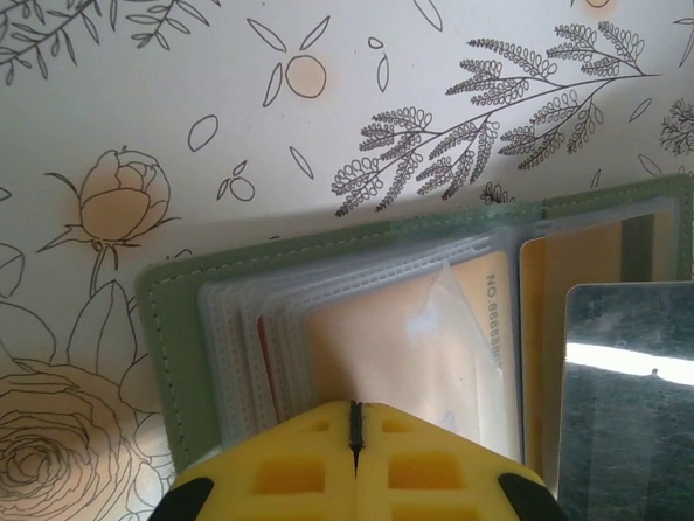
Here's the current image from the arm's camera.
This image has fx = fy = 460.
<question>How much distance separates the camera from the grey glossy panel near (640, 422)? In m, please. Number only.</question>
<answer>0.099</answer>
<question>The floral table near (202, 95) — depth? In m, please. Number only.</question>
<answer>0.093</answer>
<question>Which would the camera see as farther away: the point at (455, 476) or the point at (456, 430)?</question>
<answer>point at (456, 430)</answer>
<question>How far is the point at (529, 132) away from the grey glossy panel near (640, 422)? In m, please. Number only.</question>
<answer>0.076</answer>
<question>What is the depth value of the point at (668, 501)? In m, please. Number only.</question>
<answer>0.098</answer>
